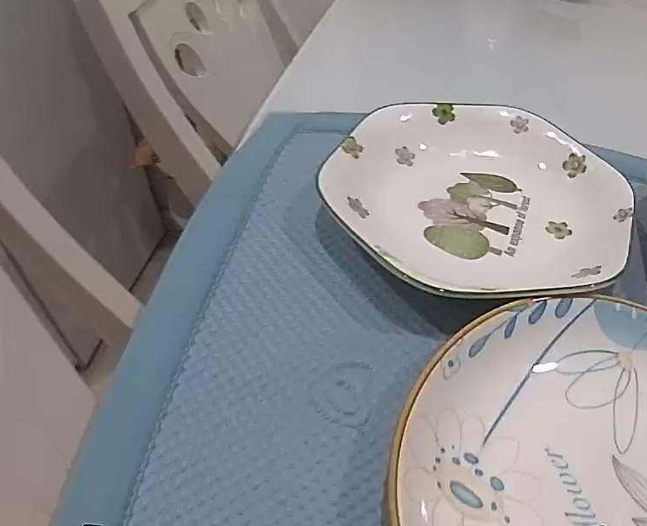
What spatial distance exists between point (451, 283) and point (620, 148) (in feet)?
0.889

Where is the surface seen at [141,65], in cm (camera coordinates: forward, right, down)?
(40.0, -14.9, -17.0)

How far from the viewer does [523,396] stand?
0.229 meters

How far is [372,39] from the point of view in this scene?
578mm

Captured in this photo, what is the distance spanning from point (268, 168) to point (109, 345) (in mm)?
184

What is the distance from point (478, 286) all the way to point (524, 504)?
11.3 cm

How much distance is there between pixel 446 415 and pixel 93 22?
385mm

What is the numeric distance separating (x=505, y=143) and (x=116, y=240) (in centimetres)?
104.4

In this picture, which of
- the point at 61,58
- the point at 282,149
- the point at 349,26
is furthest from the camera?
the point at 61,58

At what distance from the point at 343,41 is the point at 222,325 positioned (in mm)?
425

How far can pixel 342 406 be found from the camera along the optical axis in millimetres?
235

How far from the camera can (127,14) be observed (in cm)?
38.5

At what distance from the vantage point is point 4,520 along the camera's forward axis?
0.835 feet

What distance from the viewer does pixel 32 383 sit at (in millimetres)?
305

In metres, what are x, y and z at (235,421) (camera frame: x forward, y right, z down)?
(0.233, -0.041, 0.072)

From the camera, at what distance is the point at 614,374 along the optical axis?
0.766ft

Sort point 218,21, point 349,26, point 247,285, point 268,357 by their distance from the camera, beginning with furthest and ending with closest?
point 349,26 → point 218,21 → point 247,285 → point 268,357

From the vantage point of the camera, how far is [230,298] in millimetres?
286

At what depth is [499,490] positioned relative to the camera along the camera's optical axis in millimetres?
200

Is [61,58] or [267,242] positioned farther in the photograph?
[61,58]

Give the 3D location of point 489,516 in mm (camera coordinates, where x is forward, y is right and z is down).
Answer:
(191, 69, 102)

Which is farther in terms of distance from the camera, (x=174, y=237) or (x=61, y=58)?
(x=174, y=237)

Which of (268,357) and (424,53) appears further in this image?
(424,53)
